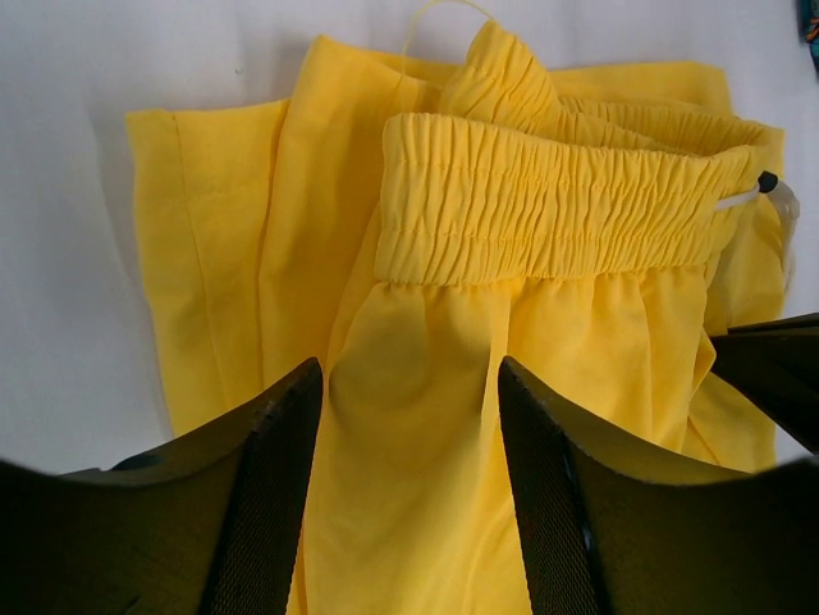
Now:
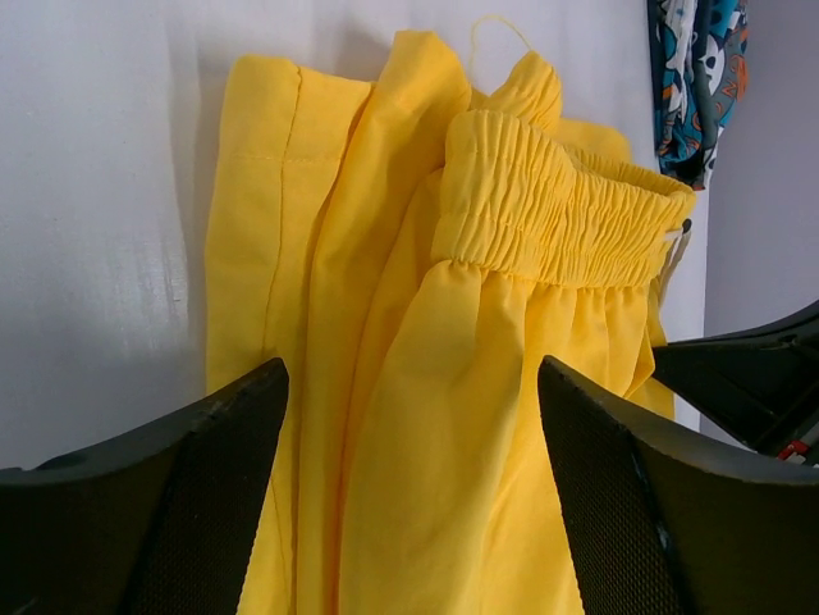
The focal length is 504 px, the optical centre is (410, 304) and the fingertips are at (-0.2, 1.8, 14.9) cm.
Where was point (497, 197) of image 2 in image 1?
[431, 209]
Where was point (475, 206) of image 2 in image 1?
[406, 223]
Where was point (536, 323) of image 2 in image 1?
[526, 323]
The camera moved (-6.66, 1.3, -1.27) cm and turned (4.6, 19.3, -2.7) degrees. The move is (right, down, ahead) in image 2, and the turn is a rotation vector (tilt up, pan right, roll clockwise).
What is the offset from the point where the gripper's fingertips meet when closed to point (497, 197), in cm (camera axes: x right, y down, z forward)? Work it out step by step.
Same point in image 1: (431, 209)
Lens distortion: small
Without the rotation = (431, 209) rotated by (-4.6, -19.3, 2.7) degrees = (261, 245)
Disparity in x = 261 - 497 = -236 px
Pixels from centre = 261 - 410 = -149 px
Depth = (focal length * move right - pixels from centre * move ahead) / disparity = (504 * (-6.66) - (-149) * (-1.27)) / (-236) = (-3356.64 - 189.23) / (-236) = -3545.87 / (-236) = 15.0 cm
Right of the camera = (x - centre x) * depth / focal length = (497 - 410) * 15.0 / 504 = 2.6 cm
Down from the camera = (y - centre y) * depth / focal length = (197 - 304) * 15.0 / 504 = -3.2 cm
Offset = (right, down, depth) - fingertips = (2.6, -3.2, 15.0) - (-0.2, 1.8, 14.9) = (2.8, -5.0, 0.1) cm
Between the fingers? no
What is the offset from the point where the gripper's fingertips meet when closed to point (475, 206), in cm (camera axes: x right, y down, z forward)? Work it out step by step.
Same point in image 1: (406, 223)
Lens distortion: small
Without the rotation = (406, 223) rotated by (-4.6, -19.3, 2.7) degrees = (233, 257)
Disparity in x = 233 - 475 = -242 px
Pixels from centre = 233 - 410 = -177 px
Depth = (focal length * move right - pixels from centre * move ahead) / disparity = (504 * (-6.66) - (-177) * (-1.27)) / (-242) = (-3356.64 - 224.79) / (-242) = -3581.43 / (-242) = 14.8 cm
Right of the camera = (x - centre x) * depth / focal length = (475 - 410) * 14.8 / 504 = 1.9 cm
Down from the camera = (y - centre y) * depth / focal length = (206 - 304) * 14.8 / 504 = -2.9 cm
Offset = (right, down, depth) - fingertips = (1.9, -2.9, 14.8) - (-0.2, 1.8, 14.9) = (2.1, -4.7, -0.1) cm
Between the fingers? no
